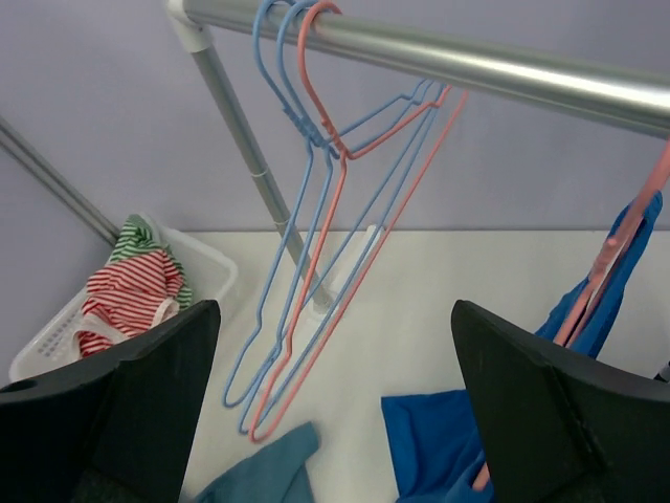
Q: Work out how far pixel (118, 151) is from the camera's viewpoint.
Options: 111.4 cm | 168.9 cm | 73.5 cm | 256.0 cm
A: 73.5 cm
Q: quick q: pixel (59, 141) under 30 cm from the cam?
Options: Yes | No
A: No
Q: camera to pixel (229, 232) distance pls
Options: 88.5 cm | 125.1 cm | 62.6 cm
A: 88.5 cm
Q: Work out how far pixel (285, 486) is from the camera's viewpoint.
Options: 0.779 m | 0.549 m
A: 0.549 m
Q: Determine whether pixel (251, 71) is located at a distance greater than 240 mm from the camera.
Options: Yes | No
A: Yes
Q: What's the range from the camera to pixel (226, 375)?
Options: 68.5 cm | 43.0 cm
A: 68.5 cm
